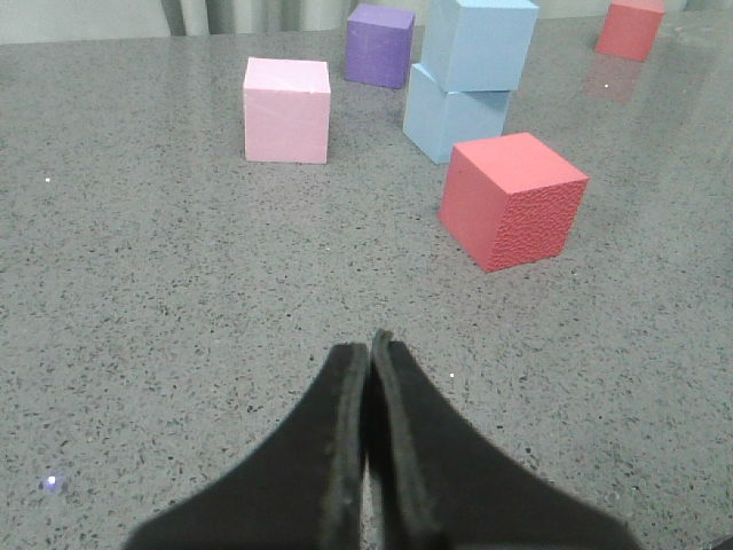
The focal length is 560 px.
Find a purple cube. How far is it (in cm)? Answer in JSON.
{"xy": [378, 29], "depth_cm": 53.9}
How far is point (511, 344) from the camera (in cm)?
30.9
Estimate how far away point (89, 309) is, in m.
0.302
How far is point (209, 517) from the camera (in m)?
0.060
